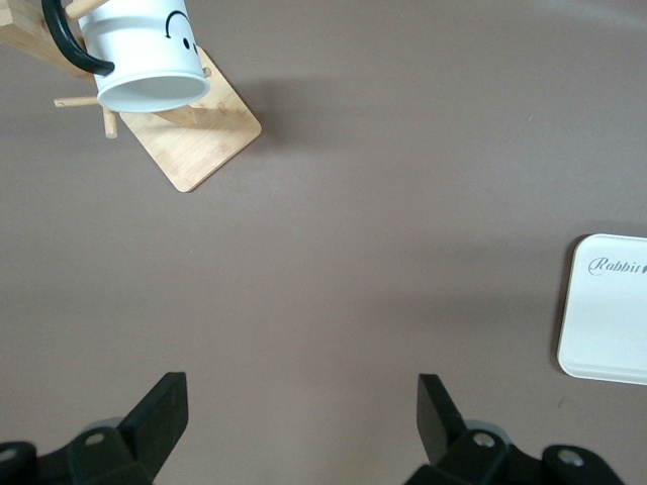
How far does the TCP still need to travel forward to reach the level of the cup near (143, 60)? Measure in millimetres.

148 millimetres in the pointing direction.

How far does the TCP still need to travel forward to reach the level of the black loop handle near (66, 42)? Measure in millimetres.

127 millimetres in the pointing direction.

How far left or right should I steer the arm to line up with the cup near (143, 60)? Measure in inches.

5.1 inches to the left or so.

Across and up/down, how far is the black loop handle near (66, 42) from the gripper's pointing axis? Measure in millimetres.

You'd move 173 millimetres to the left and 195 millimetres up.

